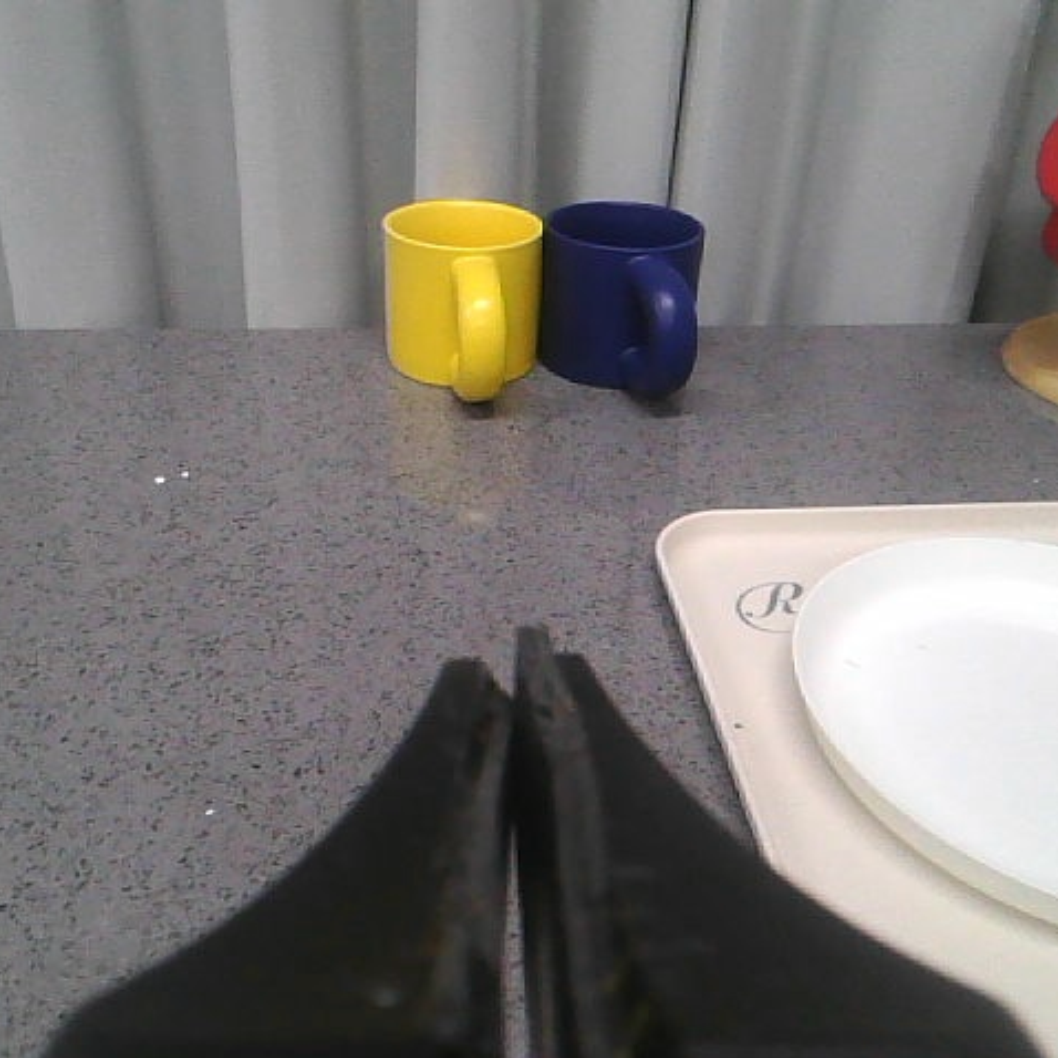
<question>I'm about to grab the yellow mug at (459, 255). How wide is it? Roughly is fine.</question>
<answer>That'd be about 8 cm.</answer>
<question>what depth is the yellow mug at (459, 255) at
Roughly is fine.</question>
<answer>Roughly 56 cm from the viewpoint.</answer>
